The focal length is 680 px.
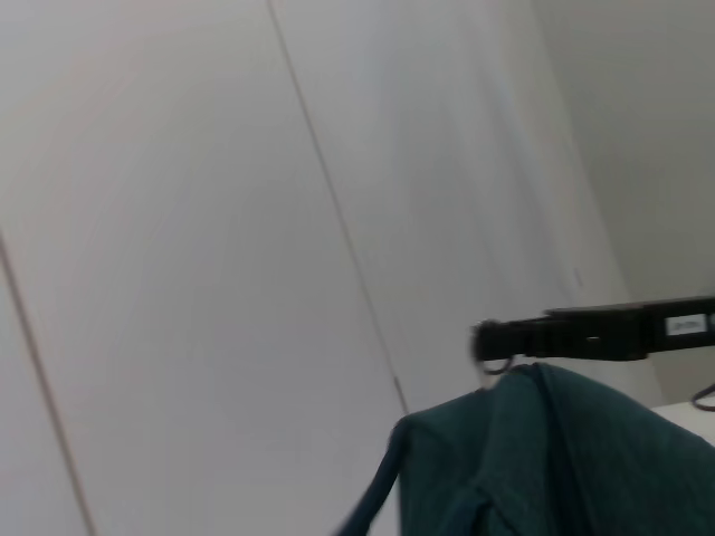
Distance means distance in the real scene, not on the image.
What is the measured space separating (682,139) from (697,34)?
232 mm

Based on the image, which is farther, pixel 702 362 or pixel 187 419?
pixel 702 362

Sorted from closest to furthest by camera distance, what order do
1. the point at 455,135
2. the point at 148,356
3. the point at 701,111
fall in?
the point at 148,356
the point at 455,135
the point at 701,111

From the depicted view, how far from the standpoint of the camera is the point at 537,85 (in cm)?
155.4

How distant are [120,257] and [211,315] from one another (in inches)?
3.56

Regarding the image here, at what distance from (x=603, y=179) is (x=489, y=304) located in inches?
33.84

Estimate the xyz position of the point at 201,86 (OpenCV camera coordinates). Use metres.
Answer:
(-0.135, -0.168, 0.621)

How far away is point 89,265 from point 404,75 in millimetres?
633

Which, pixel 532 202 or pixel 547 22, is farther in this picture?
pixel 547 22

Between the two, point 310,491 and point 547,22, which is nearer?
point 310,491

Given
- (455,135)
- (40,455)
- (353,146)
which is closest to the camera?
(40,455)

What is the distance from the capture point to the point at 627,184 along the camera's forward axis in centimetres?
167.1

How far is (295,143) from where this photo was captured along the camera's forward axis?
0.715m

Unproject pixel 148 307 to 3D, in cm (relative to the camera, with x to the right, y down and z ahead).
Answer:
(-14.9, 2.7, 50.3)

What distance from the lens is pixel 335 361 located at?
668mm

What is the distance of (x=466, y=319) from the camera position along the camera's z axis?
0.928m

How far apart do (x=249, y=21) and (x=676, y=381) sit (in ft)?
4.720

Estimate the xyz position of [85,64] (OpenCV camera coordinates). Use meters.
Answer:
(-0.200, -0.157, 0.520)

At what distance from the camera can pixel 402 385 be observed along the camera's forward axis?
29.68 inches

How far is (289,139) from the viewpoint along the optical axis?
2.328 ft

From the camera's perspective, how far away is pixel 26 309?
1.397 feet

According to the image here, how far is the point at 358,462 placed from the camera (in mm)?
654

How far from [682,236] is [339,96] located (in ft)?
3.752
